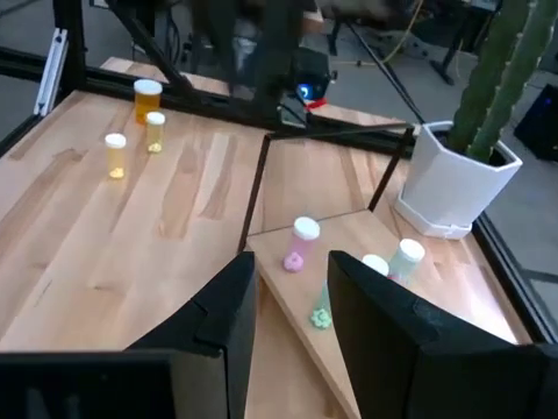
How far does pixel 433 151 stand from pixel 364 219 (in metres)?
0.14

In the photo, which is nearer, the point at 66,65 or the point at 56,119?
the point at 56,119

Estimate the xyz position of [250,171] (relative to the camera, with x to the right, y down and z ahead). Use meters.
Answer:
(-0.047, -0.062, 0.610)

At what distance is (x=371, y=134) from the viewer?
77.5cm

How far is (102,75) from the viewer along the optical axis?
70.2 cm

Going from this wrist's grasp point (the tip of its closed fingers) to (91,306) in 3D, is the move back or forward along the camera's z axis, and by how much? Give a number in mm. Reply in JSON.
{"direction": "forward", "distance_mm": 258}

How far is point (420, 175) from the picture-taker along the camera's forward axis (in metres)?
0.56

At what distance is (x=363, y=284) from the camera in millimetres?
84

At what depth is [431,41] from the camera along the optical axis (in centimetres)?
423.6

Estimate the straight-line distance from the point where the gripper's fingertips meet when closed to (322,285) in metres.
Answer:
0.29

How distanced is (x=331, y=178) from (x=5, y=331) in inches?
19.49

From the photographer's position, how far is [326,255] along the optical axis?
440 mm

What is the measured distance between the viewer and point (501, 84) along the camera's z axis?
0.48 meters

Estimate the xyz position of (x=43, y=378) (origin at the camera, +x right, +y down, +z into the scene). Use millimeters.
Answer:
(-21, 15, 33)

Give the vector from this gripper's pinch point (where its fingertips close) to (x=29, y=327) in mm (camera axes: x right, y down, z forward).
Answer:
(-236, 92, 227)

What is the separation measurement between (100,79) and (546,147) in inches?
137.43

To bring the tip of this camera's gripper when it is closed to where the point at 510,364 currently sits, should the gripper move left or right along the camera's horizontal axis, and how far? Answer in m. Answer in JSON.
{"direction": "right", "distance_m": 0.020}

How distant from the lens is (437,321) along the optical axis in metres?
0.07

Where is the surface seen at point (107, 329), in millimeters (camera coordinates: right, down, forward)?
(-165, 115, 354)

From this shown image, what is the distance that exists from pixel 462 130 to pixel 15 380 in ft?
1.93

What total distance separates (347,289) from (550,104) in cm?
379.4

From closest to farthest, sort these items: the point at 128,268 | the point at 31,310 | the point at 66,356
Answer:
the point at 66,356
the point at 31,310
the point at 128,268

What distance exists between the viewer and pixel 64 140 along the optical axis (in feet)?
1.82

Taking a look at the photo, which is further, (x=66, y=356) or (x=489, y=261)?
(x=489, y=261)

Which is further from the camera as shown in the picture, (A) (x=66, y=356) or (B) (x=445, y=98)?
(B) (x=445, y=98)

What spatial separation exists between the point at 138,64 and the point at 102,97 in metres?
0.16

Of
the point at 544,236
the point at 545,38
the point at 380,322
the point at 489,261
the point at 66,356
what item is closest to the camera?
the point at 66,356
